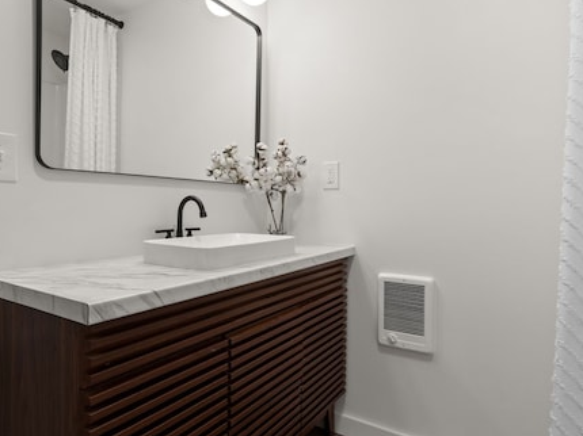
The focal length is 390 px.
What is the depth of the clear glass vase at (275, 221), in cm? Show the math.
Opposite edges: (277, 191), (277, 234)
Physical span ≈ 22.4 cm
Apparent span = 234 - 191 = 43 px
Distance = focal length × physical span / apparent span = 390 × 22.4 / 43 = 203.2 cm
